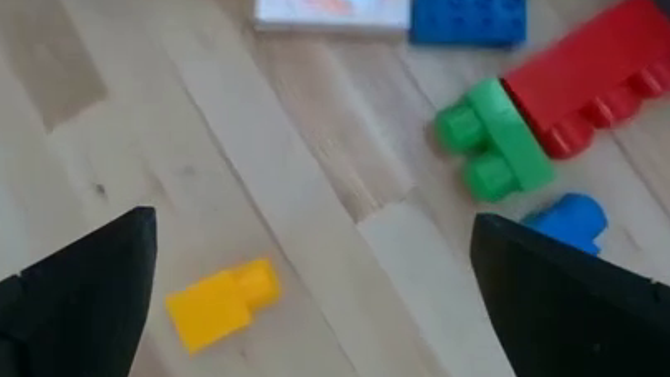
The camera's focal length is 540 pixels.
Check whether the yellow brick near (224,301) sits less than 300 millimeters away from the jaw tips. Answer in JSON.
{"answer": true}
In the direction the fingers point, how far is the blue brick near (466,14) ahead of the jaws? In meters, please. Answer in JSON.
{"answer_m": 0.227}
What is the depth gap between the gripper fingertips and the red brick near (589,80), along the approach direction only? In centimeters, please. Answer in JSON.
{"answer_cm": 19.1}
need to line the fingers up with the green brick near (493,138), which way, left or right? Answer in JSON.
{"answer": "right"}
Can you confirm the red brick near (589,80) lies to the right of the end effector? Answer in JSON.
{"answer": true}
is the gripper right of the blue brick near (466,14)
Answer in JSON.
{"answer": false}
